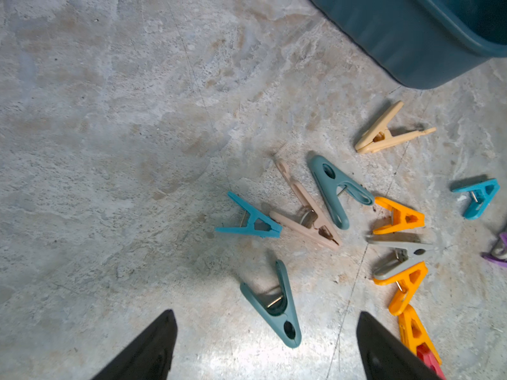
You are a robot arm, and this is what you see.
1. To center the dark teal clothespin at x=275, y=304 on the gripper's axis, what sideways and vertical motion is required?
The in-plane displacement from the gripper axis to the dark teal clothespin at x=275, y=304 amounts to 0.6 centimetres right and 5.2 centimetres down.
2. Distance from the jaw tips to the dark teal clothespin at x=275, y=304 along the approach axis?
The approach-axis offset between the TCP and the dark teal clothespin at x=275, y=304 is 4.5 centimetres.
